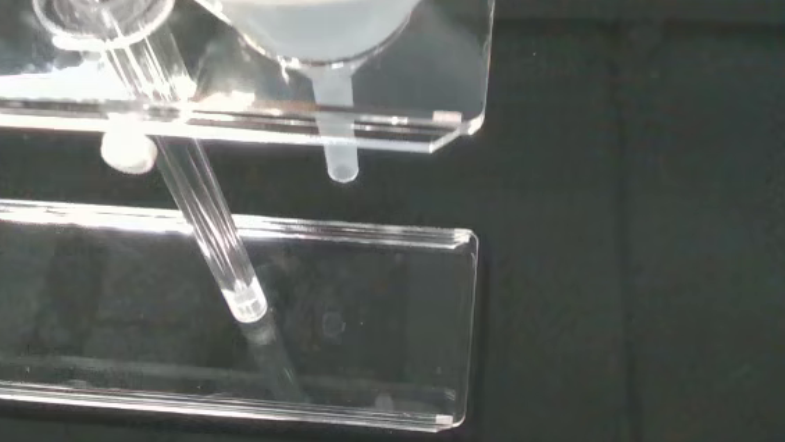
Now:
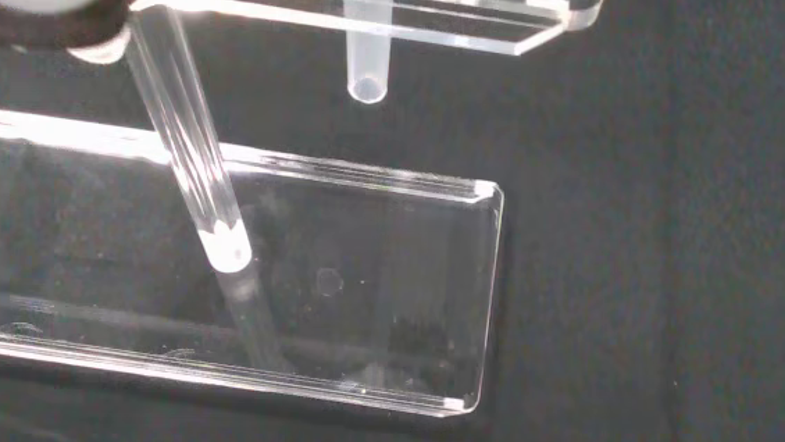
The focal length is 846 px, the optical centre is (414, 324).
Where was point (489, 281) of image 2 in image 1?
[470, 313]
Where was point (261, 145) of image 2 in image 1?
[269, 213]
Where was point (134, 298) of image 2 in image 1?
[171, 349]
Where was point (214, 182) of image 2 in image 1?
[231, 249]
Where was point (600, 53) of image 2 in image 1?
[557, 111]
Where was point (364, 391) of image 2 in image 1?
[368, 414]
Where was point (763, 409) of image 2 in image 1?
[712, 407]
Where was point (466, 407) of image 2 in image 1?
[454, 422]
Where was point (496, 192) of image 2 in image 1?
[472, 238]
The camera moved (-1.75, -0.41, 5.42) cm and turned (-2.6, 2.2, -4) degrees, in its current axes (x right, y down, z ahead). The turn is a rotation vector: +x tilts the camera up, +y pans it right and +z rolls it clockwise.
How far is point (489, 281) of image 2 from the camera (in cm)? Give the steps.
Match in image 1: (470, 313)
Lens distortion: small
Without the rotation = (470, 313) rotated by (2.6, -2.2, 4) degrees = (439, 277)
Parallax in x = 439 - 489 = -50 px
Pixels from centre = 439 - 414 = 25 px
Depth = (focal length * move right - pixels from centre * move ahead) / parallax = (846 * (-1.75) - 25 * 5.42) / (-50) = (-1480.5 - 135.5) / (-50) = -1616 / (-50) = 32.3 cm
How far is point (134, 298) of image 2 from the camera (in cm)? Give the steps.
Match in image 1: (171, 349)
Lens distortion: small
Without the rotation = (171, 349) rotated by (2.6, -2.2, 4) degrees = (136, 292)
Parallax in y = 292 - 298 = -6 px, too small to triangulate
Depth by eye: about 31.4 cm
